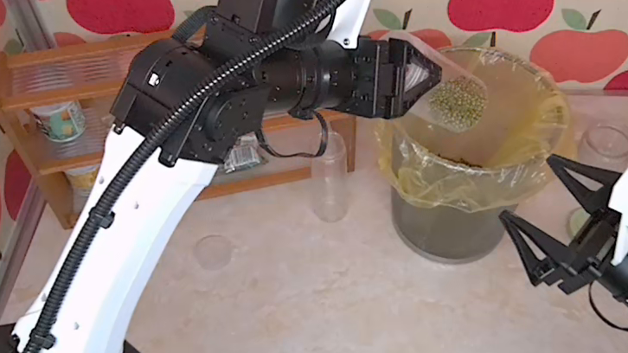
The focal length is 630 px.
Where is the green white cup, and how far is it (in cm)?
(63, 122), 92.8 cm
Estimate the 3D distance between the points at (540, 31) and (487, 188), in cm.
50.6
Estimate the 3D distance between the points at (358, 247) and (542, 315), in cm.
29.6
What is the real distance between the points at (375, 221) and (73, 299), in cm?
67.2
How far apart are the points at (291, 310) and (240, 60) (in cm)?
62.6
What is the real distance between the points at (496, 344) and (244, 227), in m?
0.43
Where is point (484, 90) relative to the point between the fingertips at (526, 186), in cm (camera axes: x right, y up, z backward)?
-4.0, 9.9, -1.1
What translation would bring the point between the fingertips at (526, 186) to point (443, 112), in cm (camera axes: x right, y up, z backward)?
-8.0, 7.7, -2.2
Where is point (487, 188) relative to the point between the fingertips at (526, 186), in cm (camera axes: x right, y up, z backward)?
-0.5, -0.9, -14.0
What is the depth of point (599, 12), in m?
1.14
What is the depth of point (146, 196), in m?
0.41
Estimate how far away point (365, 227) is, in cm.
104.6
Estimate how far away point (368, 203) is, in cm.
107.3
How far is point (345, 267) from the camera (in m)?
1.00
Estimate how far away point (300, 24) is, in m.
0.40
